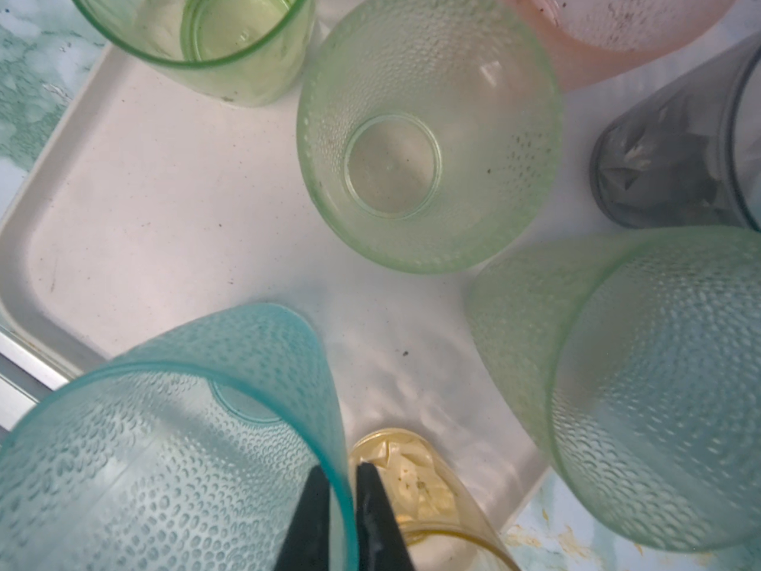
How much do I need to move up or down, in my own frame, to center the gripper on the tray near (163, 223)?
Up 0.017 m
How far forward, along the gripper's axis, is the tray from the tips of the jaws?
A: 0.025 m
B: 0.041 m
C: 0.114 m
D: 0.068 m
C: 0.114 m
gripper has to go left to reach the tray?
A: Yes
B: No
A: Yes
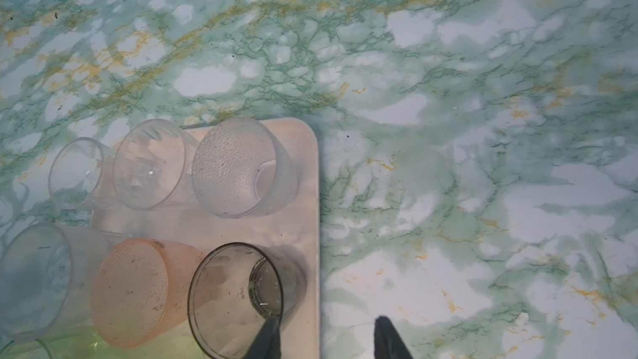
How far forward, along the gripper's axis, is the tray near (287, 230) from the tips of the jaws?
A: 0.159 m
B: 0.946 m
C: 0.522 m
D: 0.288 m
A: 0.159 m
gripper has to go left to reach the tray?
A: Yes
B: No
A: Yes
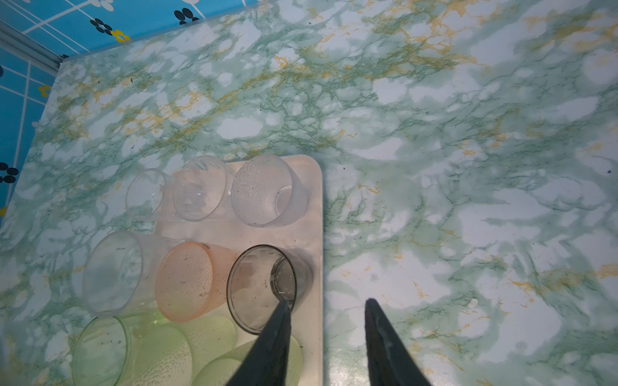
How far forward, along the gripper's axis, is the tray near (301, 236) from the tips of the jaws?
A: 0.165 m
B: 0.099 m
A: 0.165 m
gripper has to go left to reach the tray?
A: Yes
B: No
A: Yes
